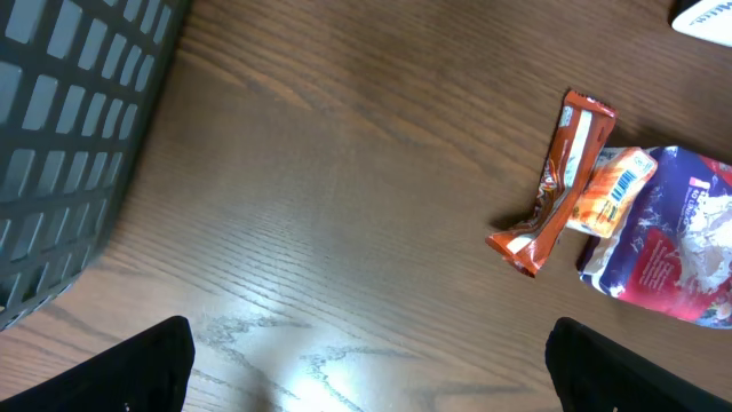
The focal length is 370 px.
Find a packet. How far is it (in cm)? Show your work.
Location: (524, 244)
Opposite edges: (509, 262), (598, 102)
Size in the image = sqrt((598 - 509)**2 + (262 - 102)**2) = 183 px
Physical size ~ 16.9 cm
Depth = focal length * physical size / size in the image = 370 * 16.9 / 183 = 34.2 cm
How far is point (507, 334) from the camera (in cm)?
35.9
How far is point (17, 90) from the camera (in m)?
0.165
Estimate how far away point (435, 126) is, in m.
0.336
